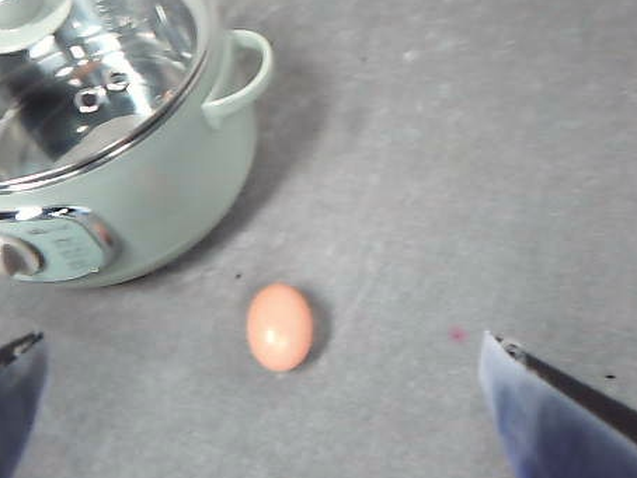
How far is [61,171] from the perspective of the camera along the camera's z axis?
0.357m

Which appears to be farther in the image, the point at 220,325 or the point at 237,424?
the point at 220,325

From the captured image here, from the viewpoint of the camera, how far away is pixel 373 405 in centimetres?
40.1

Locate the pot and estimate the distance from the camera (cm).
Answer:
(141, 209), 39.7 cm

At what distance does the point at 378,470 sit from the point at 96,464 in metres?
0.179

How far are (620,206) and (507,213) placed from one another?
0.074 meters

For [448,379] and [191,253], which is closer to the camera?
[448,379]

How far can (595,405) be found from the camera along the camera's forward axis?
0.105m

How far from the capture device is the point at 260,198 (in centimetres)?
50.1

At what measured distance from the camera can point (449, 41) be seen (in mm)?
563

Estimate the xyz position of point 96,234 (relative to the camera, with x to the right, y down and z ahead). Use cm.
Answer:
(-13.9, -0.3, 38.9)

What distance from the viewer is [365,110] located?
0.535 meters

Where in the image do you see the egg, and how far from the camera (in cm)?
[282, 327], 39.8 cm

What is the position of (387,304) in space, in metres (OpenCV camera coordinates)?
(0.047, 0.045, 0.436)

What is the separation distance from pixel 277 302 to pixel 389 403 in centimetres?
9.4

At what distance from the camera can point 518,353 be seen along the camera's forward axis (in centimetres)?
12.6

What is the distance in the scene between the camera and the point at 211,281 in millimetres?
465

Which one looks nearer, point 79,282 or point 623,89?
point 79,282

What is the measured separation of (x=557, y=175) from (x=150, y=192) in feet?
0.955
